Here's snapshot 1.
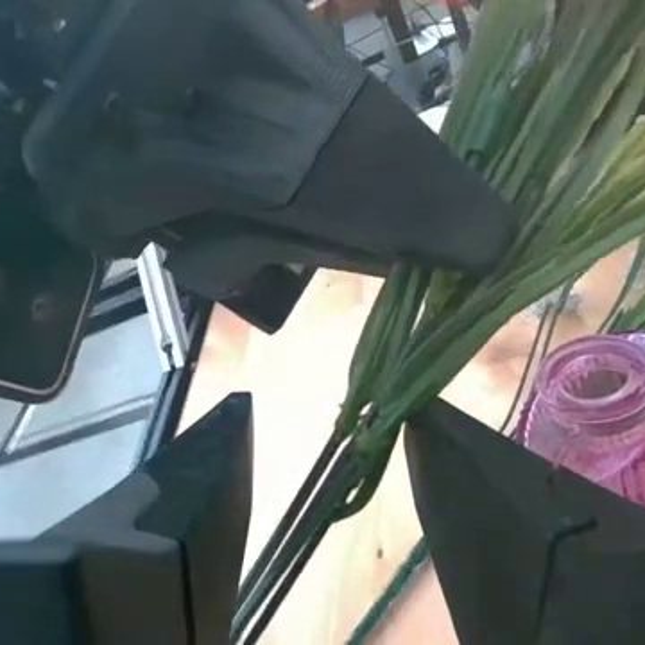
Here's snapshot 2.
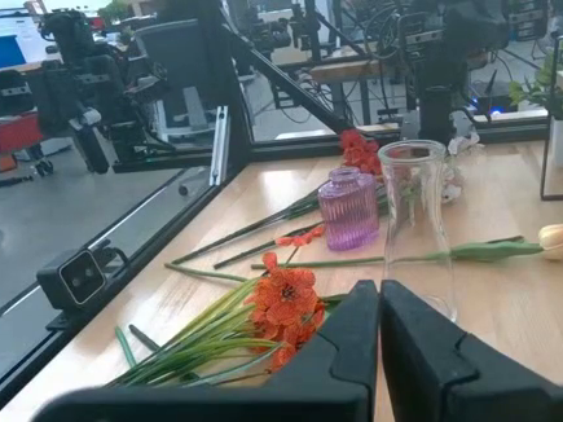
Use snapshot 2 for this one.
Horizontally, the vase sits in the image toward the right.
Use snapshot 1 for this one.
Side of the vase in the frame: right.
